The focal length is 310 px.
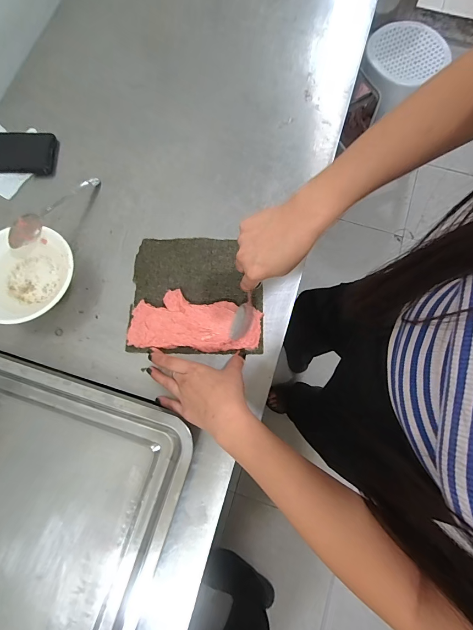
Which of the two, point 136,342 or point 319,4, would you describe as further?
point 319,4

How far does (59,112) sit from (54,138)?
0.053 meters

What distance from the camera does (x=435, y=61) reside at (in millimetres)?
1026

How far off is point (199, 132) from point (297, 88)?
202 mm

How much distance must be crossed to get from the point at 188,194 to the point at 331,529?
1.589 ft

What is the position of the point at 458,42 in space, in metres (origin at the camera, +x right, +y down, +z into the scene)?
(1.203, -1.477, 1.698)

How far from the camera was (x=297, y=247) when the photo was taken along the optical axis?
324mm

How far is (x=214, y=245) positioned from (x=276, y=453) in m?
0.314

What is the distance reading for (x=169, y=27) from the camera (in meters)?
0.595

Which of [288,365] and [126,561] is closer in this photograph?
[126,561]

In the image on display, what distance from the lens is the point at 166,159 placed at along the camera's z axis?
0.535 meters

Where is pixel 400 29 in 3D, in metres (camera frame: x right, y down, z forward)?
(0.558, -0.974, 1.068)

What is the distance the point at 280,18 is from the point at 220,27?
11.7 centimetres

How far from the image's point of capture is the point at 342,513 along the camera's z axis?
273 mm

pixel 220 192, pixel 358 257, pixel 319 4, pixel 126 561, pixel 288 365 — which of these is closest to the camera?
pixel 126 561

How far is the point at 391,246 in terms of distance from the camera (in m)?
1.398

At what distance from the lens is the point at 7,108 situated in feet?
1.846

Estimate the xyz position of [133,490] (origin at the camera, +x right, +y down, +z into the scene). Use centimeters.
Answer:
(-13.4, 22.8, 40.6)

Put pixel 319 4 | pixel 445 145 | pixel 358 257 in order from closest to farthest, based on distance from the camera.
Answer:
pixel 445 145 → pixel 319 4 → pixel 358 257

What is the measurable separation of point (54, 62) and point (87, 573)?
2.739ft

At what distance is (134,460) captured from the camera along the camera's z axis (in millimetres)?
413

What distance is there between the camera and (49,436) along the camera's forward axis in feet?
1.395

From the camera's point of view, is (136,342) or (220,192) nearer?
(136,342)
